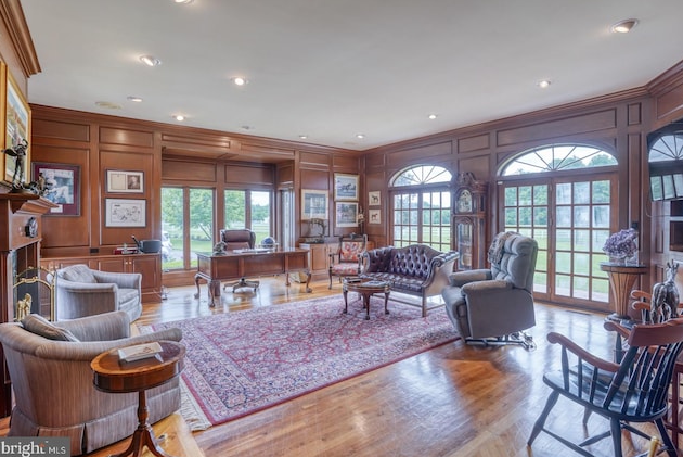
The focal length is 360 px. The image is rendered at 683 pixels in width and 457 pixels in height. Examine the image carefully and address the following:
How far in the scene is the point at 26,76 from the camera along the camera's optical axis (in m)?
3.70

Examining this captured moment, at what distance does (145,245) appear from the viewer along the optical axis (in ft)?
18.8

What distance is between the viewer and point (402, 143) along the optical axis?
24.8 ft

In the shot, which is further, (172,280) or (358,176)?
(358,176)

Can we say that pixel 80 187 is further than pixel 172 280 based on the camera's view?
No

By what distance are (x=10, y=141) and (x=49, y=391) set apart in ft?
7.09

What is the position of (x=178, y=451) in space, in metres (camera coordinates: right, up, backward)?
(-0.95, -1.30, -2.11)

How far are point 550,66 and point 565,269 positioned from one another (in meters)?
2.99

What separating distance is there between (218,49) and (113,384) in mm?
2953

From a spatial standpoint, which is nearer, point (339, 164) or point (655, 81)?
point (655, 81)

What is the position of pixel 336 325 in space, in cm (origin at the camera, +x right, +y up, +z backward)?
(-6, -120, -449)

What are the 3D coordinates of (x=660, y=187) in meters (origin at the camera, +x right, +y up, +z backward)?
(3.51, 0.45, -3.97)

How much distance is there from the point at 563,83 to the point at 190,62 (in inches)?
165

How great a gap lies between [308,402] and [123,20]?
10.9ft

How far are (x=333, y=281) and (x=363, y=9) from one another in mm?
5597

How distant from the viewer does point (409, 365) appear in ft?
10.8

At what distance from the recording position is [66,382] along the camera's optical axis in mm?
1993

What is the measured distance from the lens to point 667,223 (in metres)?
4.18

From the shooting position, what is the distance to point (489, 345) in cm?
376

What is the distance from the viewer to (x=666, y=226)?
420cm

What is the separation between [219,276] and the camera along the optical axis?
5504 mm

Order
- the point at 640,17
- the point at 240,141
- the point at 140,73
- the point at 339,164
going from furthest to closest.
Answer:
the point at 339,164, the point at 240,141, the point at 140,73, the point at 640,17

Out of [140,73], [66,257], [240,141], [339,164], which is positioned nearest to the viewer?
[140,73]
